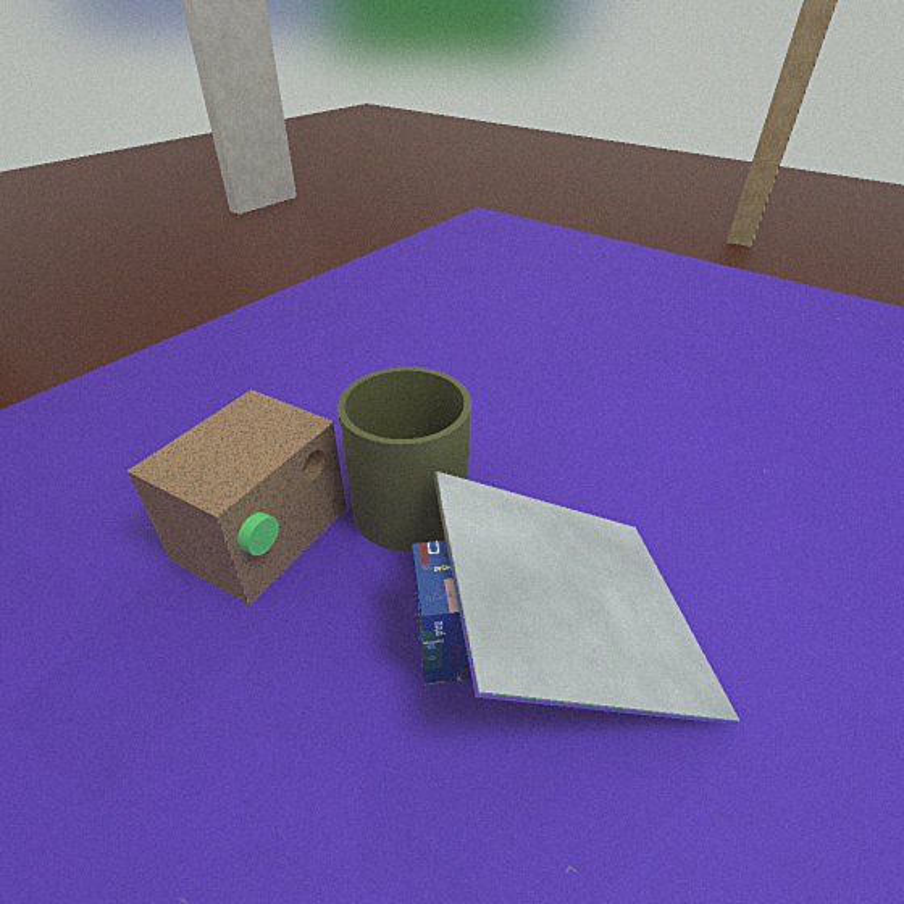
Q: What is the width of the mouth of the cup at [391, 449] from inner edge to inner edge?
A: 8.0cm
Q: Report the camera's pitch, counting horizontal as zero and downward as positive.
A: 40 deg
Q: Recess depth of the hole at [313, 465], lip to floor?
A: 1.2cm
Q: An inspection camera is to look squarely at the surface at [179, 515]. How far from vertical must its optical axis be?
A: 90 deg
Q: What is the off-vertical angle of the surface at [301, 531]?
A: 0 deg
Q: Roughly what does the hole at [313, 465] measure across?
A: 2.3cm
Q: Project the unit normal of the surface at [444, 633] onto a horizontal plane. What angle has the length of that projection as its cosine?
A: 0 deg
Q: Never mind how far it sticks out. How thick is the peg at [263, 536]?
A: 2.5cm
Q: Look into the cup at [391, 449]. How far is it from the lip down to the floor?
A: 9.8cm
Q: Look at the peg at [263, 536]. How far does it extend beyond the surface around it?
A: 0.9cm
